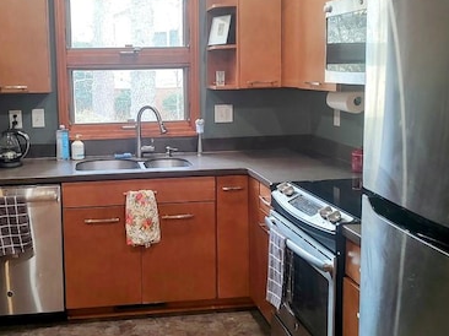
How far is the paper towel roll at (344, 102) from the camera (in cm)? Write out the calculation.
Edges: (325, 102), (363, 102)
Actual size ~ 17.8 cm
Size in pixels = 363 - 325 = 38 px
Focal length ~ 510 px
Depth = focal length * actual size / size in pixels = 510 * 17.8 / 38 = 238.9 cm
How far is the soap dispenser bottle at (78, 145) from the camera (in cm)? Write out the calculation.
Edges: (77, 133), (78, 160)
Actual size ~ 17.5 cm
Size in pixels = sqrt((78 - 77)**2 + (160 - 133)**2) = 27 px
Depth = focal length * actual size / size in pixels = 510 * 17.5 / 27 = 330.6 cm
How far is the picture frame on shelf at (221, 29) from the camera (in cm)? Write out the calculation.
Edges: (219, 15), (219, 45)
Actual size ~ 19.8 cm
Size in pixels = 45 - 15 = 30 px
Depth = focal length * actual size / size in pixels = 510 * 19.8 / 30 = 336.6 cm
